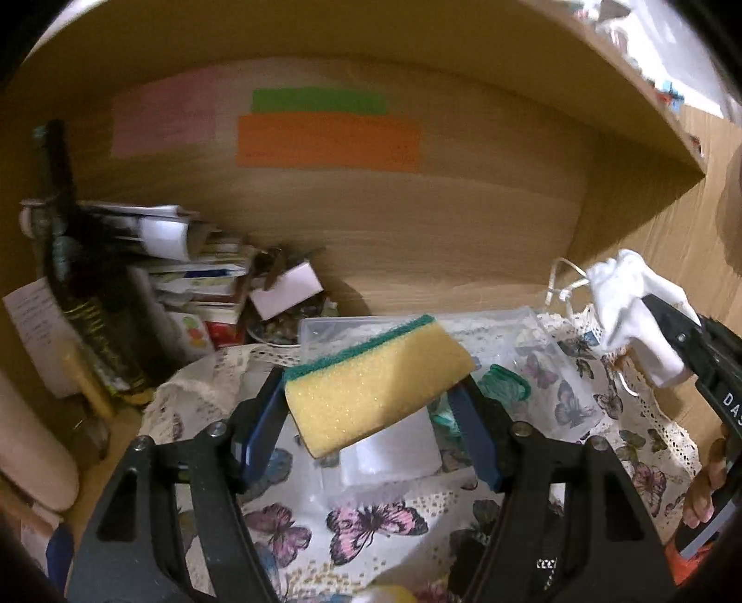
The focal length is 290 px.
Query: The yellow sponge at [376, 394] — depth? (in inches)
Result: That's 3.6in.
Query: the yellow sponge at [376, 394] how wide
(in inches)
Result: I'd say 1.2in.
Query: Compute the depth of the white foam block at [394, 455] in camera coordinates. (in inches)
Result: Somewhere near 7.8in.
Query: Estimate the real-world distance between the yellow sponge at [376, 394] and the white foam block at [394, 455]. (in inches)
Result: It's about 5.5in.
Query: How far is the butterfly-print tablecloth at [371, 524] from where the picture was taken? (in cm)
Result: Roughly 17.1cm from the viewpoint.
